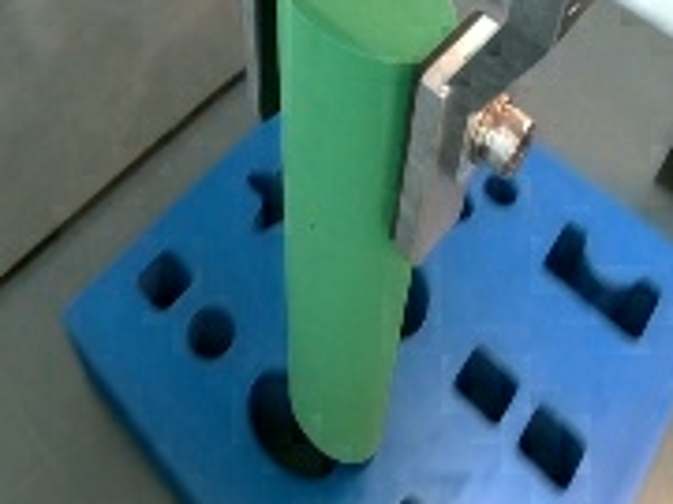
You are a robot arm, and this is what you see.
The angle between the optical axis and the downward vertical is 39 deg.
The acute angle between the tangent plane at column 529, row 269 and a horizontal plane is 1 deg.
